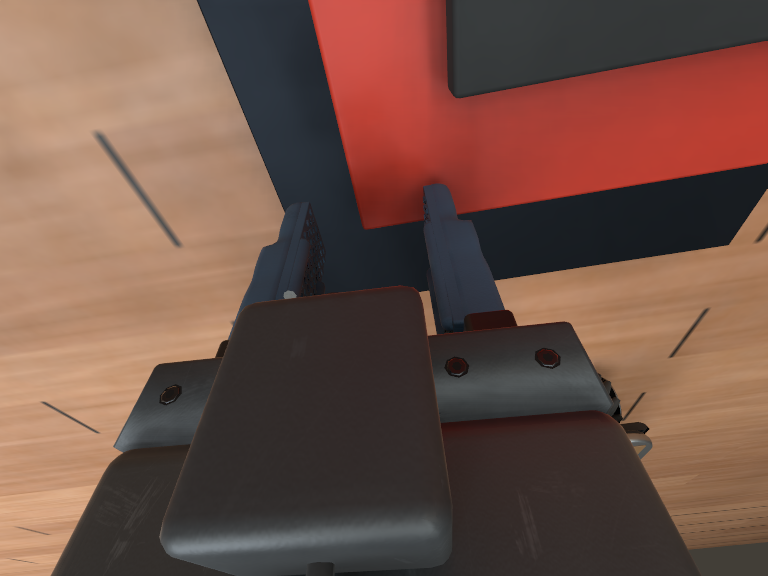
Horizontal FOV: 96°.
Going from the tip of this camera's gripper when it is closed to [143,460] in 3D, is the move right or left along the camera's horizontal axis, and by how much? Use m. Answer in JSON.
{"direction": "left", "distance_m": 0.039}

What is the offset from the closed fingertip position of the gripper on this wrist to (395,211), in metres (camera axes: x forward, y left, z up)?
(0.000, -0.011, 0.004)

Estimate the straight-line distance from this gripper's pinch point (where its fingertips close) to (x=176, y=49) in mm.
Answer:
241

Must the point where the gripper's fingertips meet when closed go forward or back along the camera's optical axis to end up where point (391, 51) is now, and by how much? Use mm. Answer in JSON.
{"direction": "back", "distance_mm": 42}

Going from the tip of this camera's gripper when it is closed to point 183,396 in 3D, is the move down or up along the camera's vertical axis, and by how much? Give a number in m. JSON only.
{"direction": "down", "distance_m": 0.053}

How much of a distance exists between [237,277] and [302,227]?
329 mm

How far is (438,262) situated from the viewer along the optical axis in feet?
0.354

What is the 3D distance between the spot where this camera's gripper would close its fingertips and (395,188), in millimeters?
18

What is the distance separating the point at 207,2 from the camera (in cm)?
22.2

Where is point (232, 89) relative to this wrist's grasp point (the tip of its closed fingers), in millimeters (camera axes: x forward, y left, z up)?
(129, 119, 133)

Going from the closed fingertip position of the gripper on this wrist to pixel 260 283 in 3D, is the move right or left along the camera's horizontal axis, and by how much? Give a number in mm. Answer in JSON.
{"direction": "left", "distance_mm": 34}

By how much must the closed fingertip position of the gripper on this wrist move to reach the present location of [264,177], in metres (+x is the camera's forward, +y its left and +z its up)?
(0.183, 0.112, 0.078)

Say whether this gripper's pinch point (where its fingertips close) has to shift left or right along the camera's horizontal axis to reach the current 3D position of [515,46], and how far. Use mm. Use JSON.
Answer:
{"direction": "right", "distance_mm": 44}

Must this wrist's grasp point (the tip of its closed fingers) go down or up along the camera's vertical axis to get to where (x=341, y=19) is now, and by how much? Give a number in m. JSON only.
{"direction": "up", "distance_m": 0.053}

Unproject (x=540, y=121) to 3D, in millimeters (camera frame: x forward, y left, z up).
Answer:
(131, -60, 64)

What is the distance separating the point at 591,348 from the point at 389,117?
59.5 cm

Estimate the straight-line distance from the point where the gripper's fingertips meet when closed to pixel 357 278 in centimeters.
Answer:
24.5

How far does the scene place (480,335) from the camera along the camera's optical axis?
0.242ft

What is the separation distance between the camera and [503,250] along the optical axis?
1.251ft
